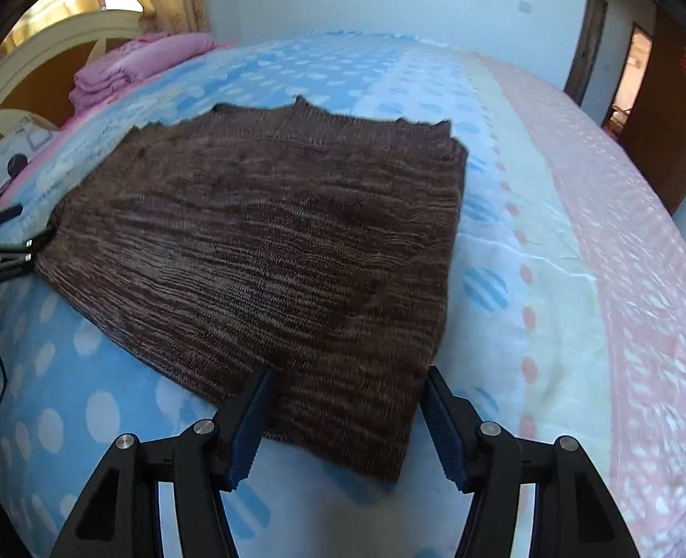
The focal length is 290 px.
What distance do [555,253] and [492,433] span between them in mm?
153

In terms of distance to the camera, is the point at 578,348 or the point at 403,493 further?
the point at 578,348

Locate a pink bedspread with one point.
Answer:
(622, 256)

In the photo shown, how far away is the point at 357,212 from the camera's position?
0.155m

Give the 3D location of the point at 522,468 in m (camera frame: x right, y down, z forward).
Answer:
(0.049, 0.051, 0.054)

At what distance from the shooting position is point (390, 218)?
6.08 inches

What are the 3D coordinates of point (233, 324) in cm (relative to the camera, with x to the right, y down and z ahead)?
(-5.0, 2.0, 12.2)

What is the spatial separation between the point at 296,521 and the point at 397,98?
38.9 cm

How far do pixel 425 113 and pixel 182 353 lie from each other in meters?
0.315

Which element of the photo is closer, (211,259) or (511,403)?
(511,403)

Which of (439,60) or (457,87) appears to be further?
(439,60)

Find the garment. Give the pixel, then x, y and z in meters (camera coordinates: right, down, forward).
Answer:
[273, 256], at (-0.035, -0.012, 0.141)

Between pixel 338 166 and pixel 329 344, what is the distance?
121 mm

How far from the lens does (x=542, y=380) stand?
11.0 cm

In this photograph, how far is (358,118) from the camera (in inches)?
9.03

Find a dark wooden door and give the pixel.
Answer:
[660,116]

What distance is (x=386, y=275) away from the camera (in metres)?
0.133

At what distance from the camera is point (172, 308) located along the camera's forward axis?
0.415 feet

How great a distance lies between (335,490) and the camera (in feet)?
0.284

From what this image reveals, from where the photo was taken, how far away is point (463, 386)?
0.112m
